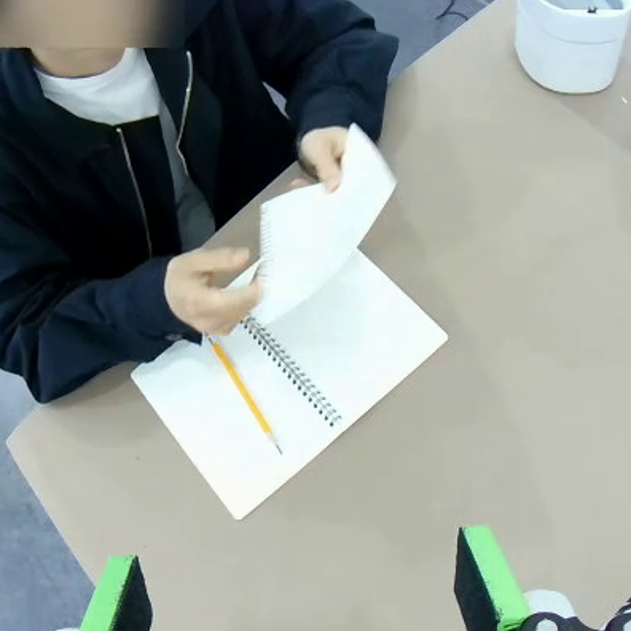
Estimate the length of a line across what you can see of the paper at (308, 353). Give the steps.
Actual span ≈ 28.2 cm
Endpoints: (183, 447), (398, 287)
Span in pixels = √((398 − 183)² + (447 − 287)²) = 268 px
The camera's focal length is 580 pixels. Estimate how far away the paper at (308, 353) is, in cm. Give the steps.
Depth = focal length × actual span / span in pixels = 580 × 28.2 / 268 = 61.0 cm
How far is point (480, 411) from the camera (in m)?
0.528
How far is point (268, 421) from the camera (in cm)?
58.7
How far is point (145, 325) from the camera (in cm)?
56.4
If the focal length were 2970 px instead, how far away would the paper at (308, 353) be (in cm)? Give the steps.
Depth = focal length × actual span / span in pixels = 2970 × 28.2 / 268 = 312.5 cm
